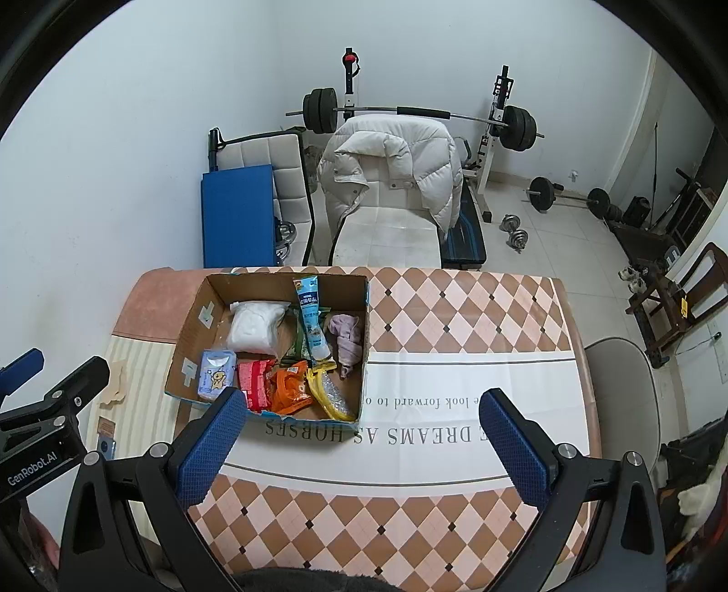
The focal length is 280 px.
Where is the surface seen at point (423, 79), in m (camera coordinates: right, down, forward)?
(0.381, -1.531, 1.382)

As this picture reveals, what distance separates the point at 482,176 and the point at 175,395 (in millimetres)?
2109

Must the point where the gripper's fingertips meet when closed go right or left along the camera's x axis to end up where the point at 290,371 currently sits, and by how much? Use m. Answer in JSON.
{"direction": "left", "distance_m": 0.128}

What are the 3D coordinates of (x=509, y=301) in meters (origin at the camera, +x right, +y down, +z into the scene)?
(0.317, -0.013, 0.563)

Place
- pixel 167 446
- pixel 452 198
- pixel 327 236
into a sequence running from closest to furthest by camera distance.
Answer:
pixel 167 446
pixel 452 198
pixel 327 236

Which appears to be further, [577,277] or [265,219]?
[577,277]

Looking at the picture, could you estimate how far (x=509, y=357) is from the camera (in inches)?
19.49

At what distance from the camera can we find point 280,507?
35.7 cm

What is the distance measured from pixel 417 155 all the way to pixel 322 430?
0.994 meters

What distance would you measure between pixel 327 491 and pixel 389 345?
285 millimetres

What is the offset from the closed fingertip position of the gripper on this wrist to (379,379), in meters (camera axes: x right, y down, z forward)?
(0.021, 0.091, 0.354)

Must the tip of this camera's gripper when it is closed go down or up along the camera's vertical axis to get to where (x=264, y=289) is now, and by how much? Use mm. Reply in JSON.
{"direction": "up", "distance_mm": 70}

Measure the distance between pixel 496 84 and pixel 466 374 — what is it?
5.801 ft

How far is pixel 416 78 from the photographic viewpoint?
1.384 metres

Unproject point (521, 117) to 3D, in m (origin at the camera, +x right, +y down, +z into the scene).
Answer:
(0.939, -1.149, 1.204)

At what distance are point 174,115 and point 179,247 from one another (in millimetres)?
483

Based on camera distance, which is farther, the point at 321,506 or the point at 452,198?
the point at 452,198

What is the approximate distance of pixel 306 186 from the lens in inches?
40.47

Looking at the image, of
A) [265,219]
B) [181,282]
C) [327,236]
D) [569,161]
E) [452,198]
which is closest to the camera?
[181,282]

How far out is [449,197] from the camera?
3.411 feet

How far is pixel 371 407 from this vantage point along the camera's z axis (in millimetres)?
454

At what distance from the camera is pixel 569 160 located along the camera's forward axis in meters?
1.660

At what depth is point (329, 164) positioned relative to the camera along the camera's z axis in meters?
1.037

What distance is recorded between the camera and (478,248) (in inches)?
56.97

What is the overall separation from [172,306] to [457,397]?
2.214ft

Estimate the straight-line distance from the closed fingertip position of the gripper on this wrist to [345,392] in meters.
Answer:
0.351
